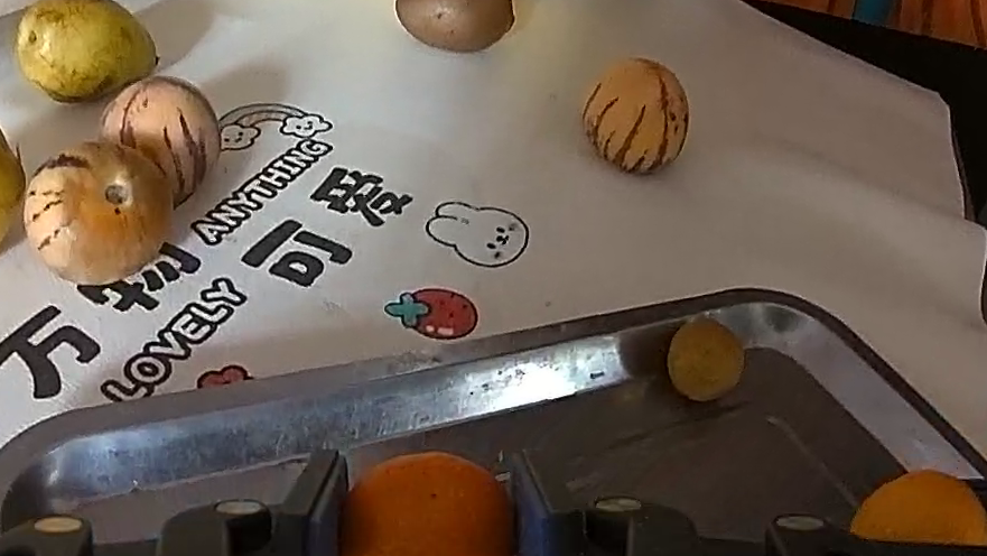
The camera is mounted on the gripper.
Input: Can you tell whether the brown fruit at pixel (634,113) is broader than 10cm?
(A) Yes
(B) No
Output: B
Input: Report the depth value at the brown fruit at pixel (634,113).
(A) 75.0cm
(B) 52.1cm
(C) 108.0cm
(D) 36.2cm
Output: D
Input: Measure the straight-line distance from the orange at pixel (429,524) to the brown fruit at pixel (634,113).
(A) 46.5cm
(B) 78.3cm
(C) 131.9cm
(D) 27.6cm
Output: D
